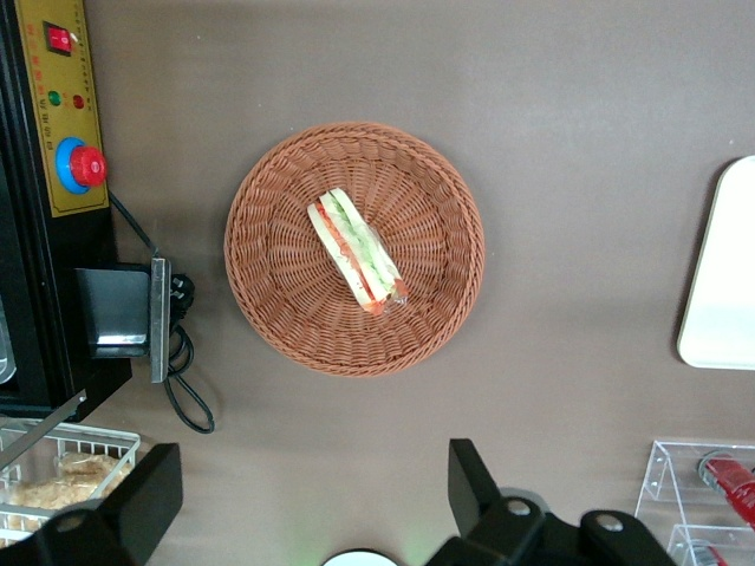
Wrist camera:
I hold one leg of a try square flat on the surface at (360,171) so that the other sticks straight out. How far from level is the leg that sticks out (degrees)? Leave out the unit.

90

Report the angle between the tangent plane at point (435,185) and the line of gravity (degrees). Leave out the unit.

28

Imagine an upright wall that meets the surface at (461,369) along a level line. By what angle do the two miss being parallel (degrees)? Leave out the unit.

90

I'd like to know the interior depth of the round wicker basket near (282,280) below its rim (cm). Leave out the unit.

4

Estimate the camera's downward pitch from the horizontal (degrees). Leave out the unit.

74

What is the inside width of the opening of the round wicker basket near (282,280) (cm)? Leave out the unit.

28

